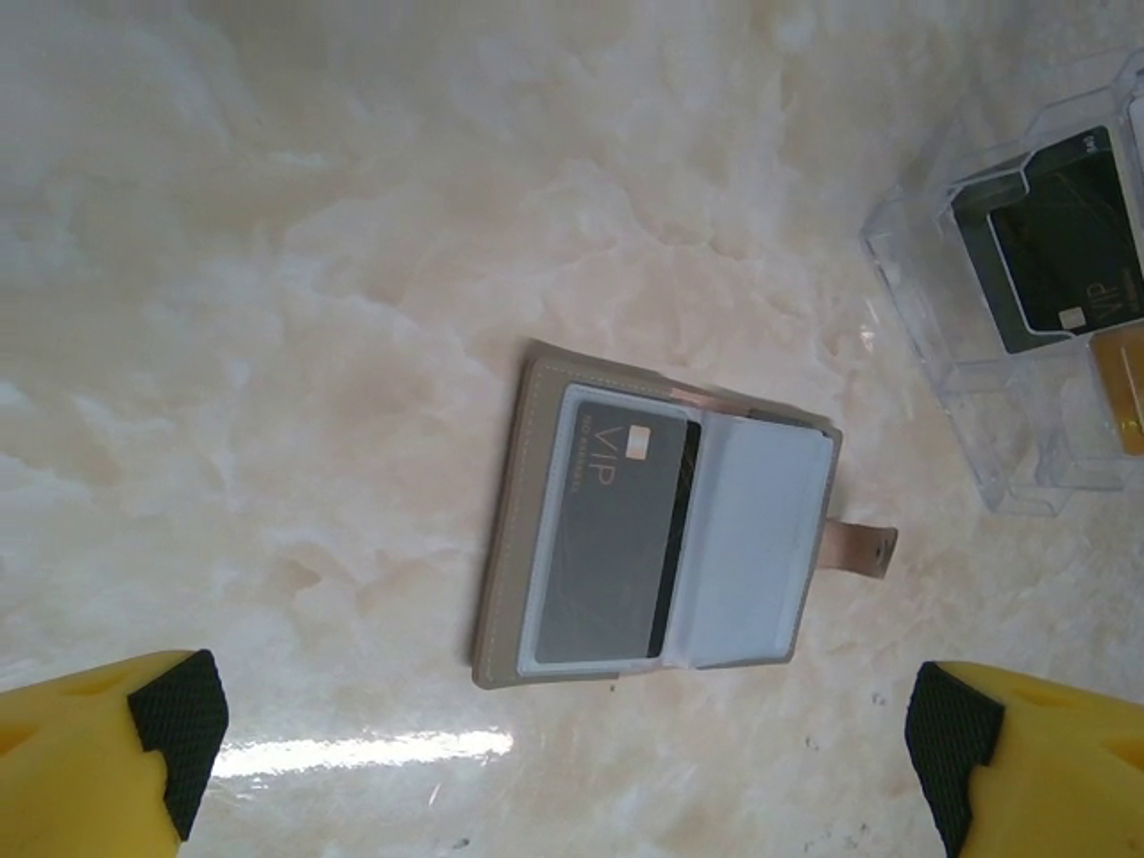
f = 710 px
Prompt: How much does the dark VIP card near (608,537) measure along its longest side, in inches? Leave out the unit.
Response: 3.4

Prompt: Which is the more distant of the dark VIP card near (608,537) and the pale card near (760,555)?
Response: pale card

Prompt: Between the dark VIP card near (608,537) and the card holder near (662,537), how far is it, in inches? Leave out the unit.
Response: 0.9

